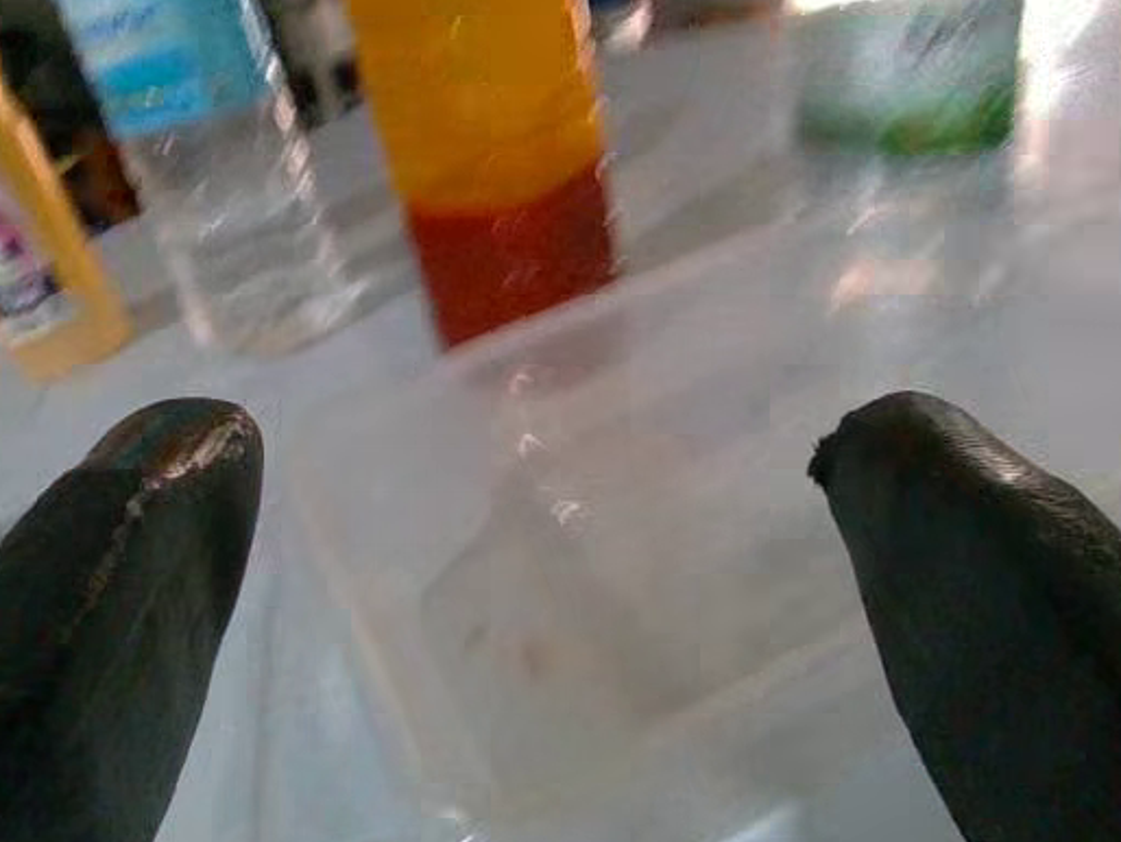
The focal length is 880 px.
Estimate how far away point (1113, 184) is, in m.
0.274
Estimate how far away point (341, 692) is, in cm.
17.7
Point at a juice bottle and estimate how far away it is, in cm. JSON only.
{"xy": [478, 92], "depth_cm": 23.0}
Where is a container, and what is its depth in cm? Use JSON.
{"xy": [598, 594], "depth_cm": 18.3}
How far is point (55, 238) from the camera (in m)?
0.351
